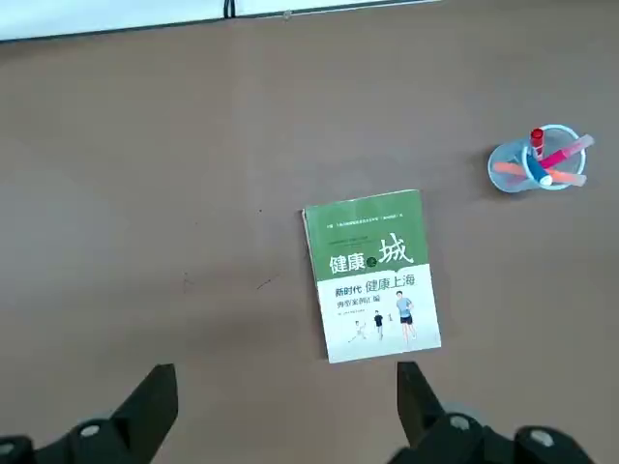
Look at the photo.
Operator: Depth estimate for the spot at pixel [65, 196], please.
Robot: The spot at pixel [65, 196] sits about 23.0in away.
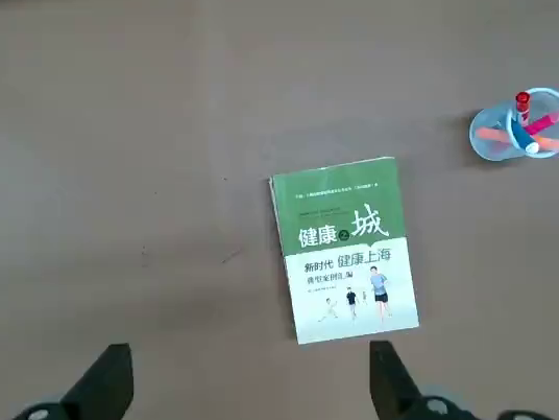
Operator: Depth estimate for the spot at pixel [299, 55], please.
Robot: The spot at pixel [299, 55] sits about 23.5in away.
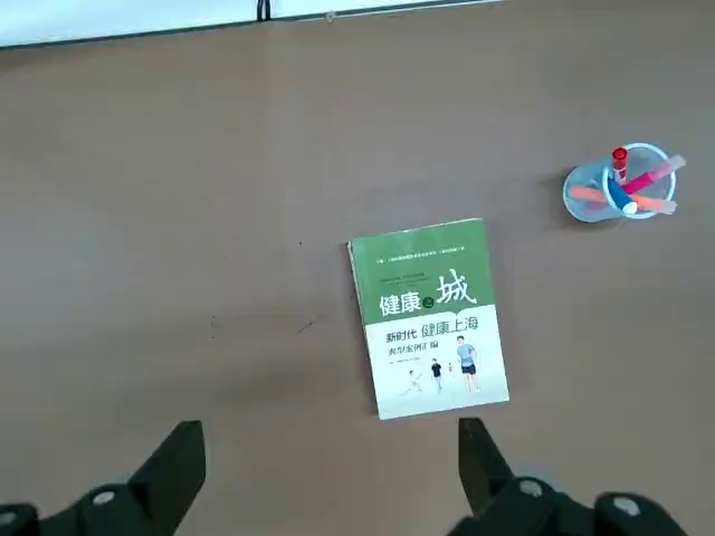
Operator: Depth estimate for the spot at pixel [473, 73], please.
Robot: The spot at pixel [473, 73] sits about 23.7in away.
